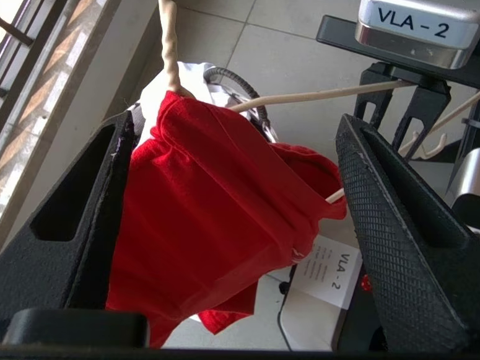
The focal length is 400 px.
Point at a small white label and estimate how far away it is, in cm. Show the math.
Pixel: (327, 271)
Endpoints: (318, 298), (338, 242)
Size in the image = sqrt((338 - 318)^2 + (298 - 242)^2) = 59 px
Actual size ≈ 10.2 cm
Depth = focal length * actual size / size in the image = 400 * 10.2 / 59 = 69.2 cm
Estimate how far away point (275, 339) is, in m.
0.93
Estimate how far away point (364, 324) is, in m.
0.67
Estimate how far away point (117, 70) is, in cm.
110.8
